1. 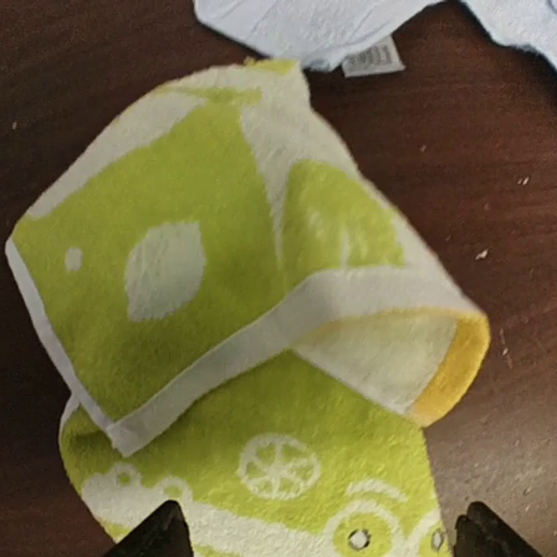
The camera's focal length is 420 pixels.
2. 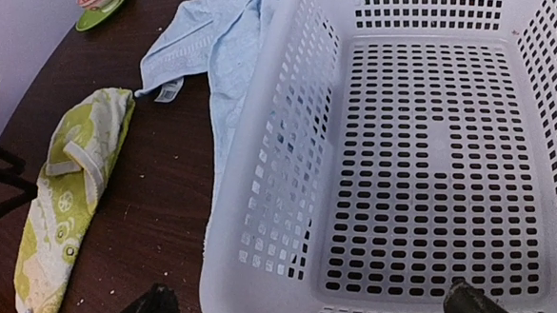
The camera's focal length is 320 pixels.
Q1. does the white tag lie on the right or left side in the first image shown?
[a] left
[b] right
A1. [b]

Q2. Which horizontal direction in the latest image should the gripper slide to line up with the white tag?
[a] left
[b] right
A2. [a]

